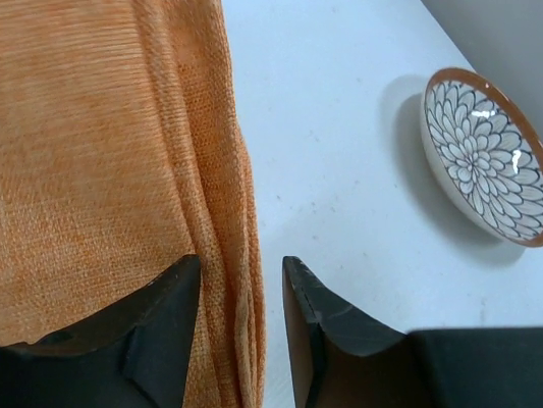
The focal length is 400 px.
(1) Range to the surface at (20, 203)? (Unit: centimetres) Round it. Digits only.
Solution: 15
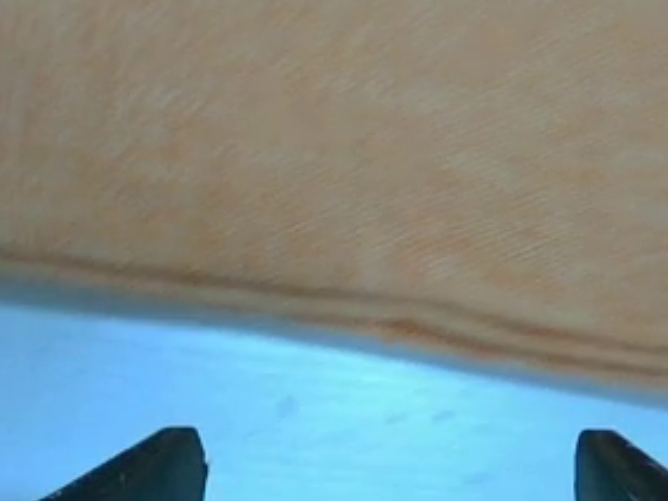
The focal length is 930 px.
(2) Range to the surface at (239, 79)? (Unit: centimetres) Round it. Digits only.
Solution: 23
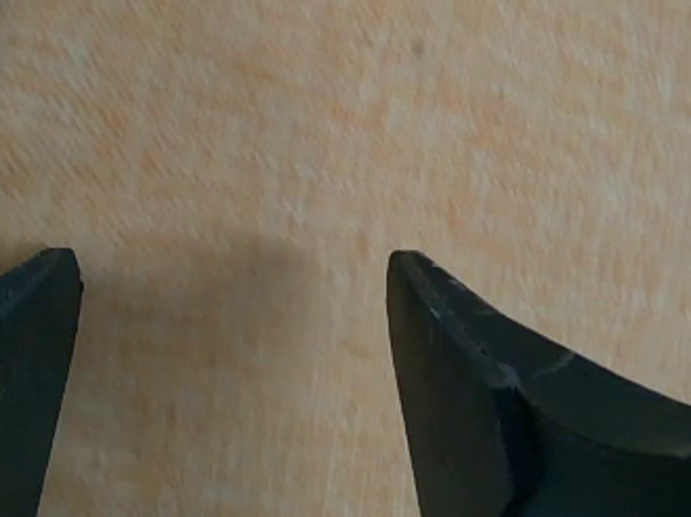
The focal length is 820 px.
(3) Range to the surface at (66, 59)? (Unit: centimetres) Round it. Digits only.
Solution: 15
